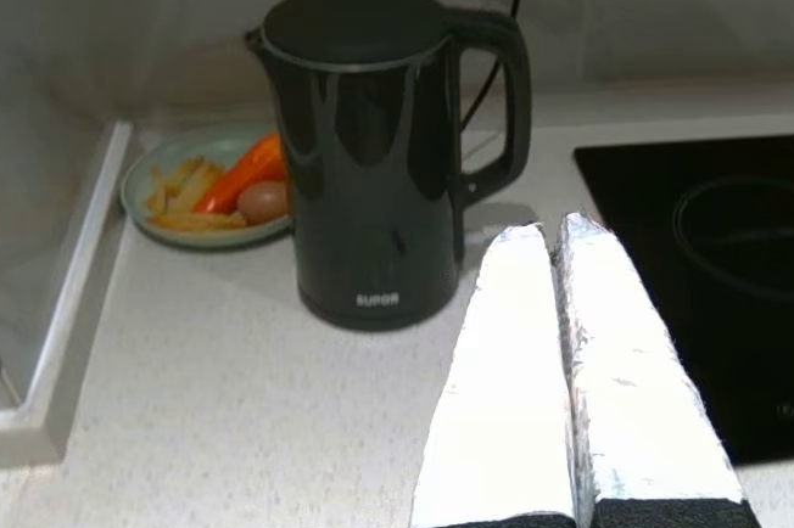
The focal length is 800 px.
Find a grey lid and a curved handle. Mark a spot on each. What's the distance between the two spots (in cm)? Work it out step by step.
Grey lid: at (351, 26), depth ≈ 54.7 cm
Curved handle: at (486, 32), depth ≈ 56.1 cm
Difference in the image plane ≈ 9.3 cm
Depth difference = 56.1 − 54.7 = 1.4 cm
Total distance = √(difference in the image plane² + depth difference²) = √(9.3² + 1.4²) = 9.4 cm
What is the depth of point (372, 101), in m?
0.53
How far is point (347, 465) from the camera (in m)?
0.56
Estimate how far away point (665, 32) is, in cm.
87.6
